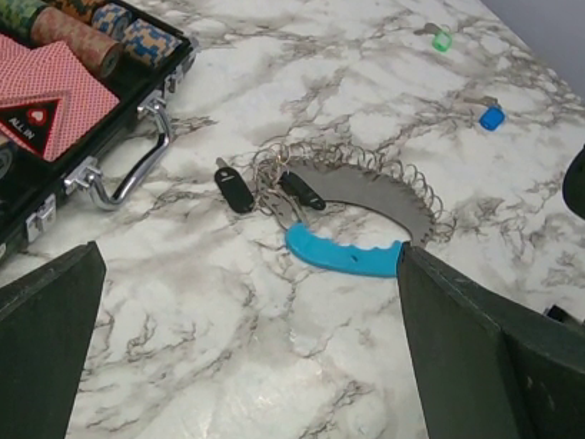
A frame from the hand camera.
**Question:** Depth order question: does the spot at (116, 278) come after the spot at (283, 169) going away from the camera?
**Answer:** no

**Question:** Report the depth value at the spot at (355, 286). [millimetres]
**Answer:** 459 mm

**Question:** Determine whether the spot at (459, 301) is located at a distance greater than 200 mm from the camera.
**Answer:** no

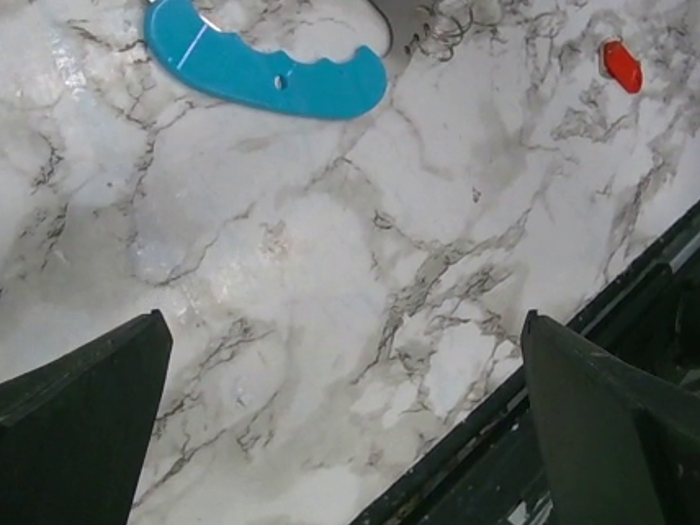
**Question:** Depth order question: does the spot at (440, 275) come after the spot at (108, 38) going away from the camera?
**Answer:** yes

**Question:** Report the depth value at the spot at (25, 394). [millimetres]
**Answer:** 97 mm

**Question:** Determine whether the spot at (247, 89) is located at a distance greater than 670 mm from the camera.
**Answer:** no

